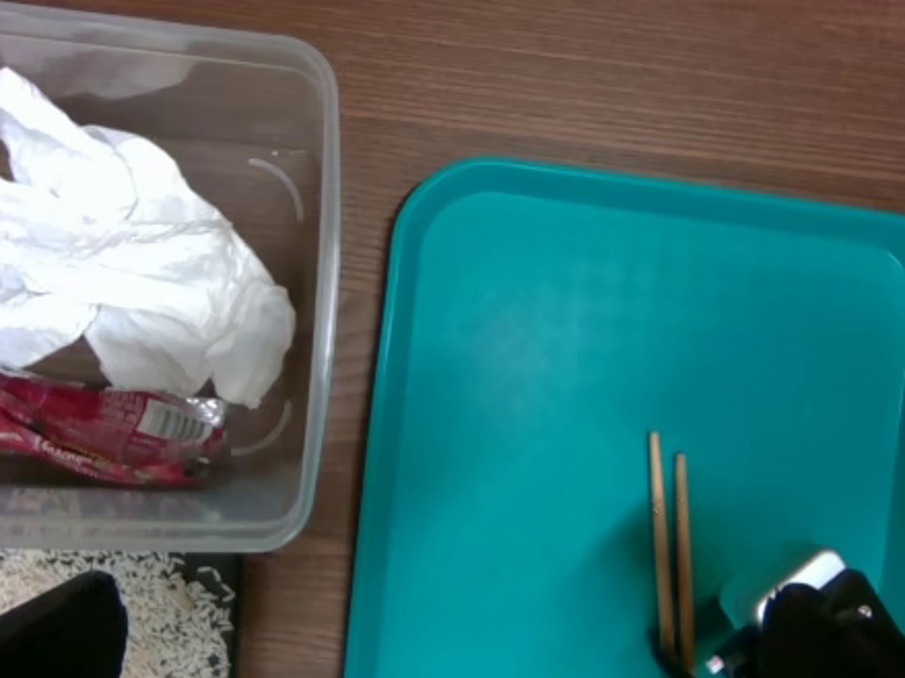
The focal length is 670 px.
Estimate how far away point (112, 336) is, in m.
0.314
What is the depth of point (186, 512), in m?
0.264
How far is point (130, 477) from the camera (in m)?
0.296
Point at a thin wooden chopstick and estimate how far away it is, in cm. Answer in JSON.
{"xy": [658, 466], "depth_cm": 35.2}
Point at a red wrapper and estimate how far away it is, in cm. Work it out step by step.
Position in the image: (122, 435)
Edge pixels: (65, 467), (79, 386)
Size in pixels = √((79 - 65)² + (467 - 386)²) = 82 px
Physical size ≈ 3.9 cm
Depth = focal length · physical size / size in pixels = 670 · 3.9 / 82 = 31.9 cm
